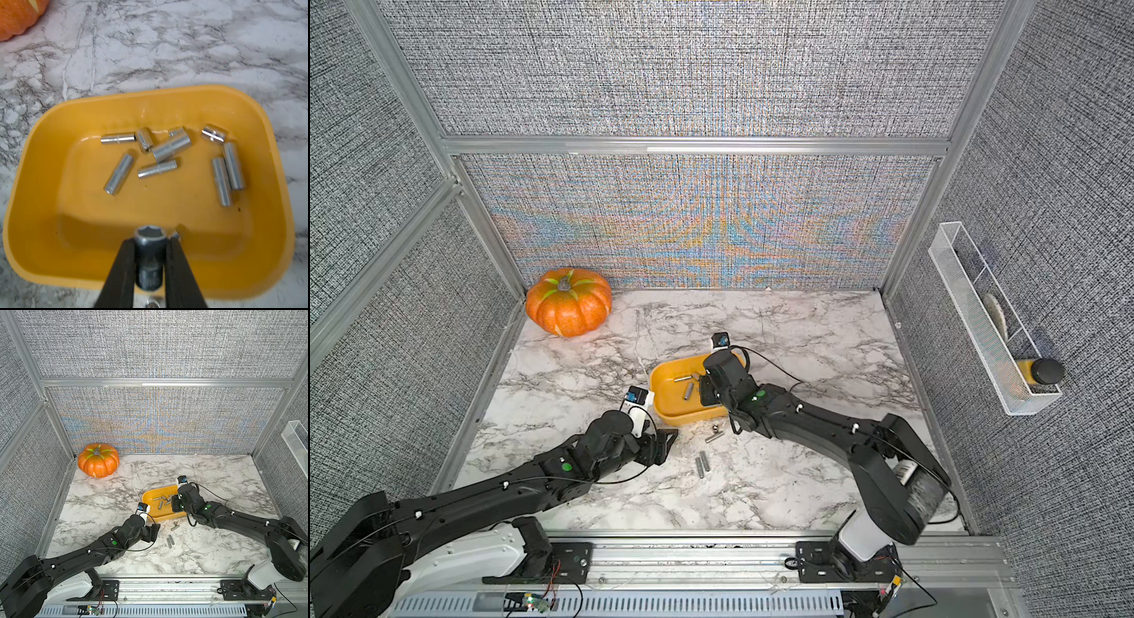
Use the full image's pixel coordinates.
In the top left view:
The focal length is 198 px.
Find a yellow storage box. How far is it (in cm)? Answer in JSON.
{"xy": [45, 212], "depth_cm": 22.4}
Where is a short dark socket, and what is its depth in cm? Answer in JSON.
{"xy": [151, 238], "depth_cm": 8.7}
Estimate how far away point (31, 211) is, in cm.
20.5
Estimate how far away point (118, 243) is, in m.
0.22
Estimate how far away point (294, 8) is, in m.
0.29
